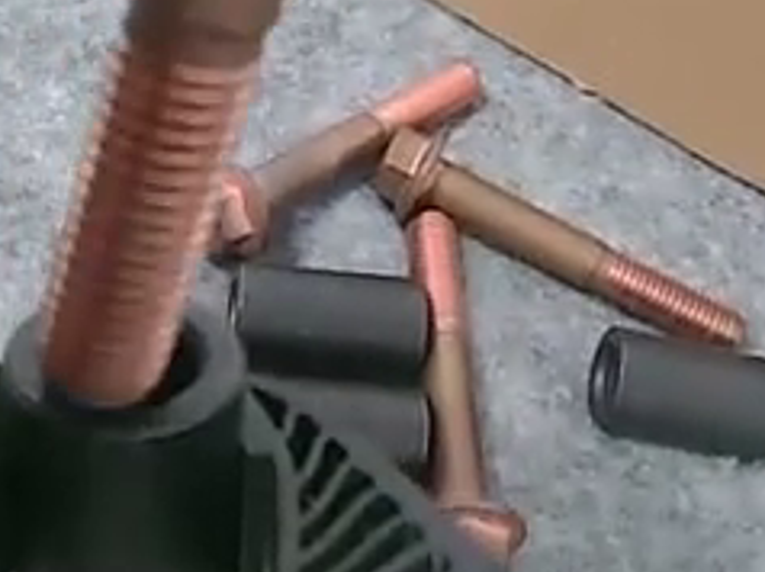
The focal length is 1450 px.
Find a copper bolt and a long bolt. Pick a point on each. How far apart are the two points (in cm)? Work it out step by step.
Copper bolt: pixel (451, 425), depth: about 25.6 cm
Long bolt: pixel (416, 178), depth: about 28.4 cm
Gap in the image plane: about 4.3 cm
Depth gap = 28.4 - 25.6 = 2.8 cm
Distance = sqrt(gap in the image plane^2 + depth gap^2) = sqrt(4.3^2 + 2.8^2) = 5.1 cm
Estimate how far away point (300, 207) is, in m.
0.292
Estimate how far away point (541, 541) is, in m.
0.258
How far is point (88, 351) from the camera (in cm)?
10.5
